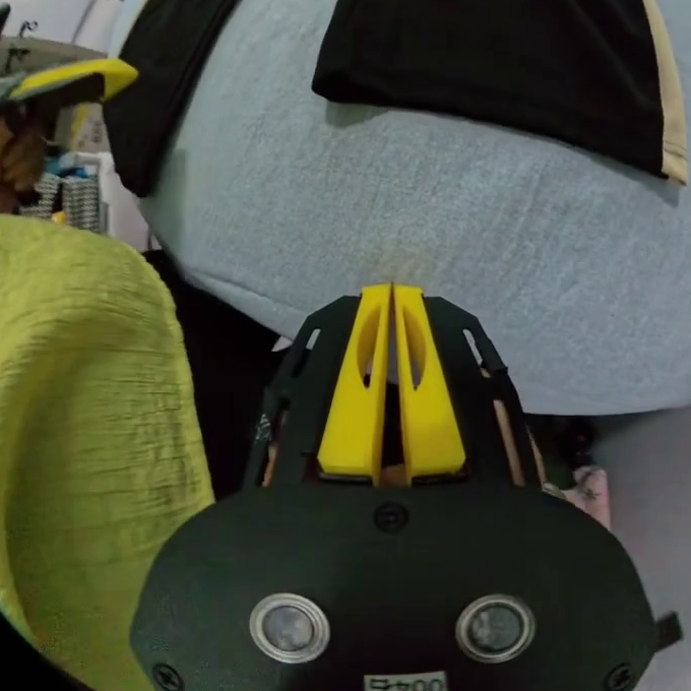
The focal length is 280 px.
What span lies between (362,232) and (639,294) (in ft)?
0.510

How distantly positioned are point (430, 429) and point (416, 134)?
0.131 metres

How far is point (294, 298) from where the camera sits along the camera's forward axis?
16.9 cm

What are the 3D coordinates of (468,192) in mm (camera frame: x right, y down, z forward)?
(57, -72, 111)

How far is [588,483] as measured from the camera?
429 millimetres

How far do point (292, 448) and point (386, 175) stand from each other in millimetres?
126

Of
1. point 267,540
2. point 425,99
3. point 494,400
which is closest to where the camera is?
point 267,540

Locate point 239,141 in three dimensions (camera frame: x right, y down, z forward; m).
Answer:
(-0.074, -0.125, 0.146)

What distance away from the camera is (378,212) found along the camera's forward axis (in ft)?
0.430

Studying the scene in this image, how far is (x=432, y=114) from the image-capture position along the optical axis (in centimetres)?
10.2

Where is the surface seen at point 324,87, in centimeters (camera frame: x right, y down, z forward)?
(-1.7, -12.7, 10.4)

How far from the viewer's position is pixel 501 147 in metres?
0.096

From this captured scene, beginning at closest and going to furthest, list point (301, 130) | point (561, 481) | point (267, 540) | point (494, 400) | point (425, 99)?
1. point (267, 540)
2. point (494, 400)
3. point (425, 99)
4. point (301, 130)
5. point (561, 481)

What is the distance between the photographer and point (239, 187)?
0.157 meters

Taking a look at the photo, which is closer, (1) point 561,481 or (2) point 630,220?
(2) point 630,220

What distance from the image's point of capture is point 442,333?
8.9 centimetres

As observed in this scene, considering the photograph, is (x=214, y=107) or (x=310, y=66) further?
(x=214, y=107)

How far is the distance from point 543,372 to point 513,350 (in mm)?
23

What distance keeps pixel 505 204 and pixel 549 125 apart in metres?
0.048

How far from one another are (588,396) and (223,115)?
29.4cm

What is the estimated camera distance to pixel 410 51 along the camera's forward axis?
3.49 inches

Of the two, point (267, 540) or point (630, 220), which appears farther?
point (630, 220)

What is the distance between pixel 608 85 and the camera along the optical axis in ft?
0.183
